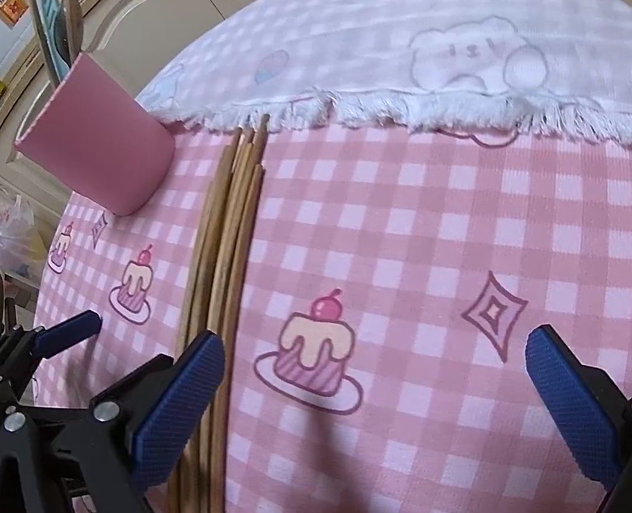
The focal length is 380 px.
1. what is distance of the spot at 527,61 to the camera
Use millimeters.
Approx. 156 millimeters
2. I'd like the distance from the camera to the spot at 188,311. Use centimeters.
Approx. 20 centimeters
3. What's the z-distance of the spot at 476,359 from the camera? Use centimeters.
Approx. 13 centimeters
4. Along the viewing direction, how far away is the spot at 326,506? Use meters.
Approx. 0.13 meters
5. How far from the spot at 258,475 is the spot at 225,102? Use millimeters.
Approx. 241 millimeters
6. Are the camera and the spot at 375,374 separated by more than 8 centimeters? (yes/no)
Yes
